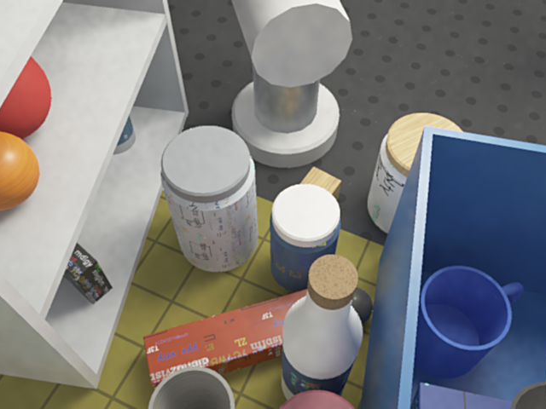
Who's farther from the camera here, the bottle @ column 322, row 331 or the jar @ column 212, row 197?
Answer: For the bottle @ column 322, row 331 versus the jar @ column 212, row 197, the deeper object is the jar.
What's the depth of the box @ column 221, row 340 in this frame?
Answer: The box @ column 221, row 340 sits 20.3 in from the camera.
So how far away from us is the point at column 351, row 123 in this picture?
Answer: The estimated depth of the point at column 351, row 123 from the camera is 28.0 in.
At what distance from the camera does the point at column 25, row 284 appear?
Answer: The photo places the point at column 25, row 284 at a depth of 16.3 in.
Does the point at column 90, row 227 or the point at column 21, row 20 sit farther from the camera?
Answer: Measured from the camera, the farther of the point at column 90, row 227 and the point at column 21, row 20 is the point at column 90, row 227.
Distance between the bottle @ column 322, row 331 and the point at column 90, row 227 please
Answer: The vector from the bottle @ column 322, row 331 to the point at column 90, row 227 has a length of 13.4 in.
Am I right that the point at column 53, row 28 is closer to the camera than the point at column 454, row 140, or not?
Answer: no
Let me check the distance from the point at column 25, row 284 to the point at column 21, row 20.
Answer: Straight-line distance, the point at column 25, row 284 to the point at column 21, row 20: 7.4 in.
